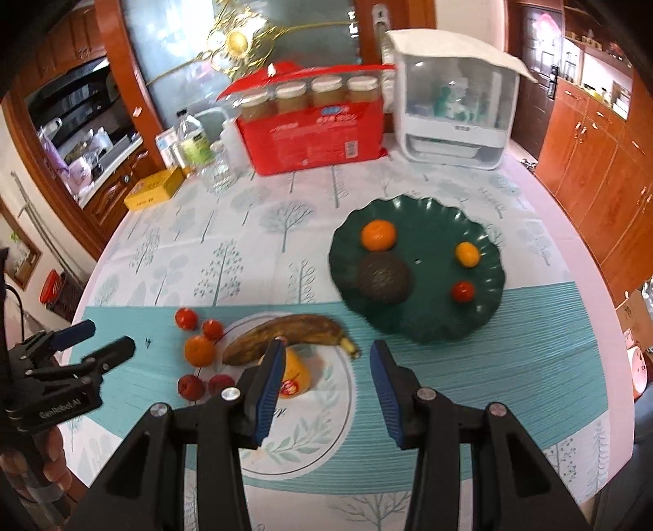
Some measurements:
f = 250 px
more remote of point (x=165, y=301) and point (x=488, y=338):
Point (x=165, y=301)
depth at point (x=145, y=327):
32.4 cm
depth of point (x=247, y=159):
54.6 cm
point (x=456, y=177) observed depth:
43.9 cm
